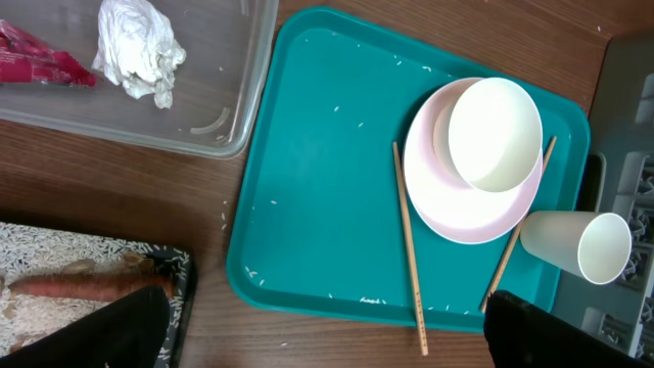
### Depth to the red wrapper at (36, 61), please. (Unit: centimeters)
24.7 centimeters

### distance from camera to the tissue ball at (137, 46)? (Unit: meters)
0.253 meters

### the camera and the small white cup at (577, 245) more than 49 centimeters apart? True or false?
false

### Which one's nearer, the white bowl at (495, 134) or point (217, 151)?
point (217, 151)

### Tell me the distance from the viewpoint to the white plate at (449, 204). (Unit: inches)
15.1 inches

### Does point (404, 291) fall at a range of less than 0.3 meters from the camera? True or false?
false

